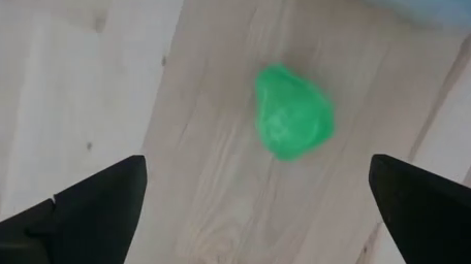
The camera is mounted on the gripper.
To line the gripper up with the round green produce at pixel (295, 109), it needs to move three centimetres right.
